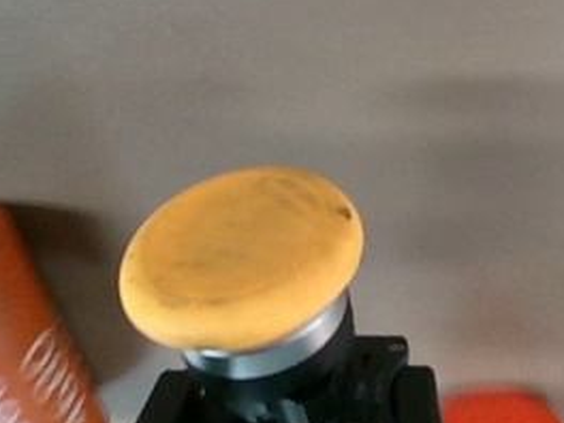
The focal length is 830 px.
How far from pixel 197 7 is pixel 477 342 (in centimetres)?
11.4

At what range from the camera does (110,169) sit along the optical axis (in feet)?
0.71

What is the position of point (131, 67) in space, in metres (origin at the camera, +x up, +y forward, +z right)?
(0.034, 0.193, -0.035)

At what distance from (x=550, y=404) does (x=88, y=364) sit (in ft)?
0.46

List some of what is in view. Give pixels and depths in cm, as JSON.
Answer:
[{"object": "yellow-orange button", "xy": [242, 261], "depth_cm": 13.0}]

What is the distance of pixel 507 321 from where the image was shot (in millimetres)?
214

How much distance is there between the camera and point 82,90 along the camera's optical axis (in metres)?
0.20

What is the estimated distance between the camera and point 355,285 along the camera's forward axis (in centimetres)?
21.9

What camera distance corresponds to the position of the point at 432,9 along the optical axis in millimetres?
165

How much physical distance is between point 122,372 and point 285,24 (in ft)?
0.45

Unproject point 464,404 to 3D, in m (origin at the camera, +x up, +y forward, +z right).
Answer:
(-0.052, 0.231, 0.050)

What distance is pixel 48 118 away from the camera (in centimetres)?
21.0

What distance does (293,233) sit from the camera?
0.13m

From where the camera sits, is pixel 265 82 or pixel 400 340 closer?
pixel 400 340

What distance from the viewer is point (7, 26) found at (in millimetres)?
194

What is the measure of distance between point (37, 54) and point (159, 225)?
3.18 inches

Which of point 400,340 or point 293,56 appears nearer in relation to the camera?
point 400,340

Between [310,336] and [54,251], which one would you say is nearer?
[310,336]
